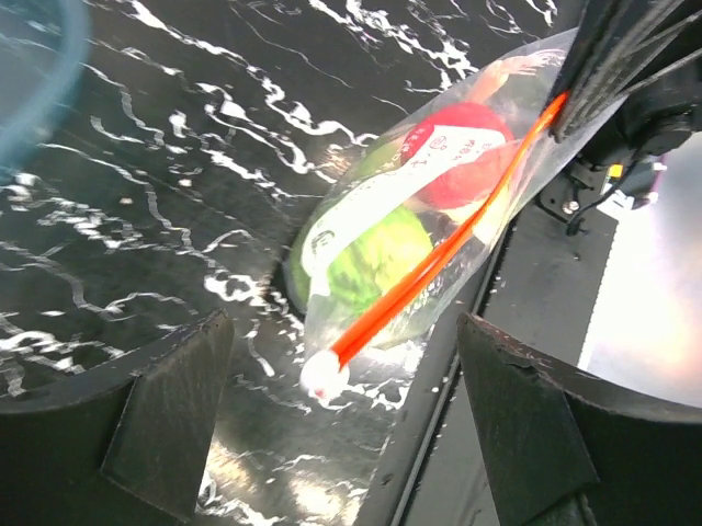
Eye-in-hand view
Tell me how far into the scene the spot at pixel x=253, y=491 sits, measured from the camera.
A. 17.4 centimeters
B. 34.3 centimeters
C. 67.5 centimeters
B
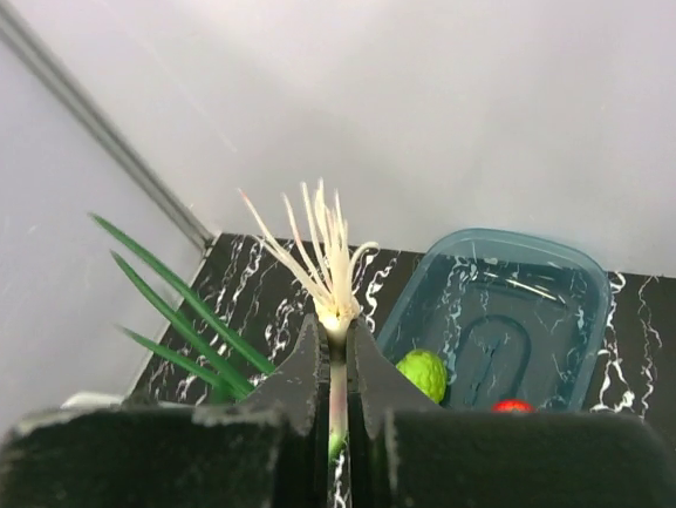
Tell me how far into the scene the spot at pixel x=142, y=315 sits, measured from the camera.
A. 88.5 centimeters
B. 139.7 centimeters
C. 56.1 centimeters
A
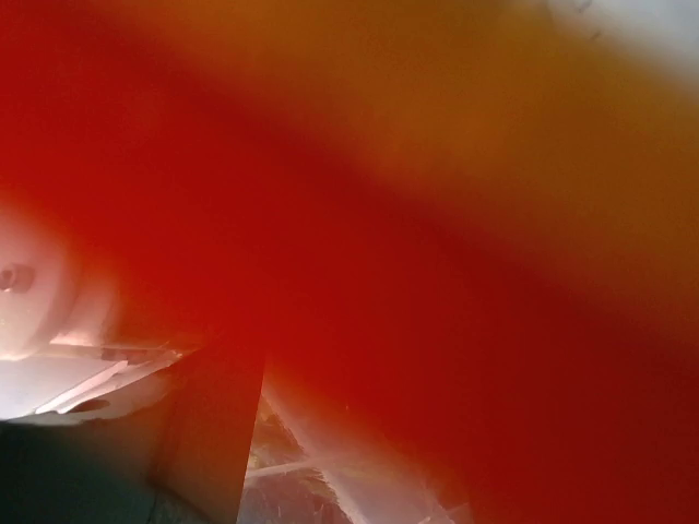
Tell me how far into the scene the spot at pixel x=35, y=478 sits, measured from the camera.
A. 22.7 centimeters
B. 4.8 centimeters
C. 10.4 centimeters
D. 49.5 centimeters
B
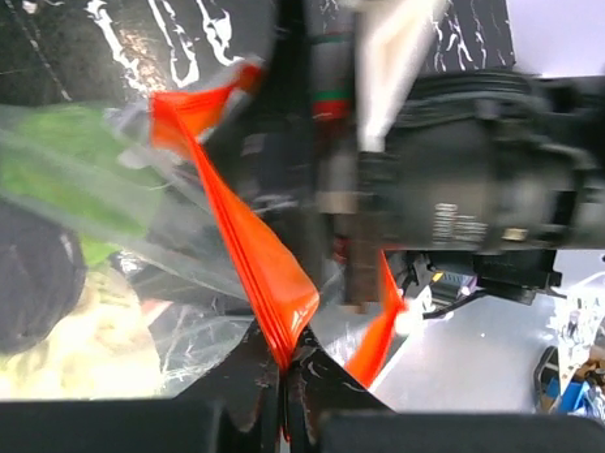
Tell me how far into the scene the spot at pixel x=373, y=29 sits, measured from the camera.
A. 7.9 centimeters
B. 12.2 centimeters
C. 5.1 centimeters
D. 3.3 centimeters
B
